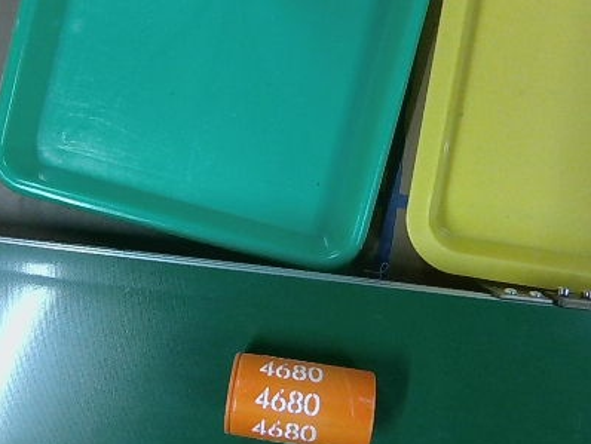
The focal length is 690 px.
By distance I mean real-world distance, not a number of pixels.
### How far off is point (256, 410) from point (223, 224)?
13.1 cm or so.

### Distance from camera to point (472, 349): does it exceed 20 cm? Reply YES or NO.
YES

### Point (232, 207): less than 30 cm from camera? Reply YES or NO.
NO

